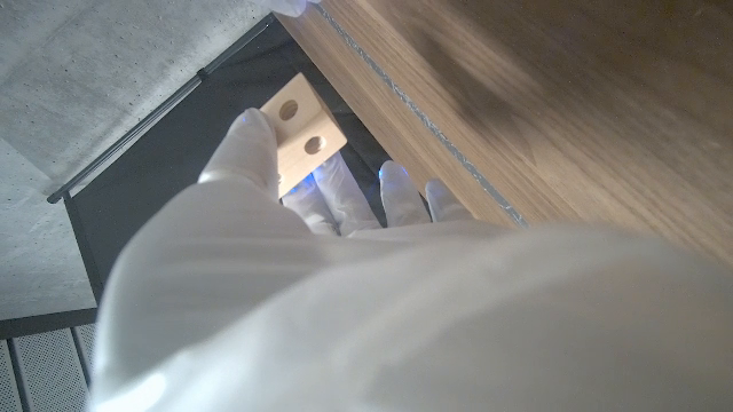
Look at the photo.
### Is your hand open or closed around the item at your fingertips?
Closed around it

### Compare the block seen at column 300, row 135 with the point at column 265, row 88: which one is closer to the camera?
The closer one is the block seen at column 300, row 135.

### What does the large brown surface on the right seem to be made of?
Wood

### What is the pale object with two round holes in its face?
A small block

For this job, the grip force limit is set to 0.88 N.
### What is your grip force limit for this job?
My grip force limit for this job is 0.88 N.

